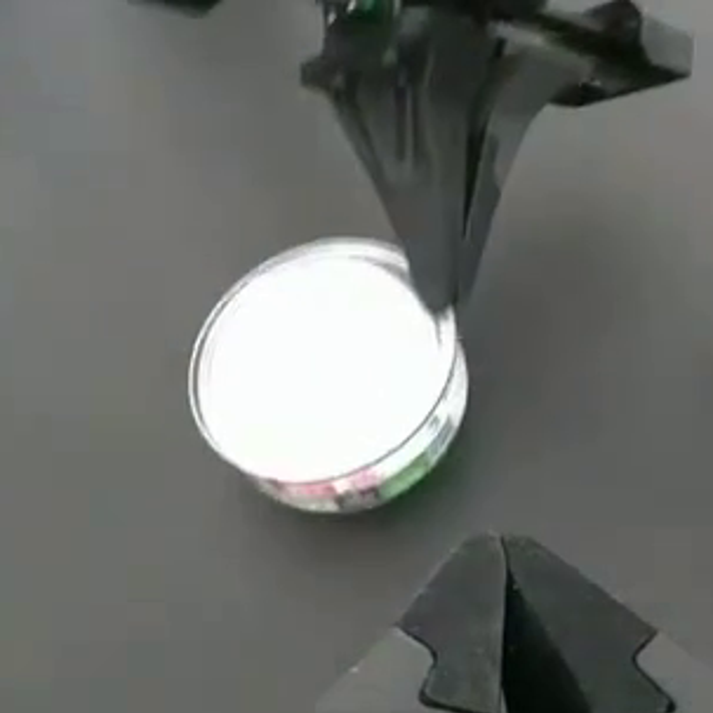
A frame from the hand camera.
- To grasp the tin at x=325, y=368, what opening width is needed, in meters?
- 0.077 meters
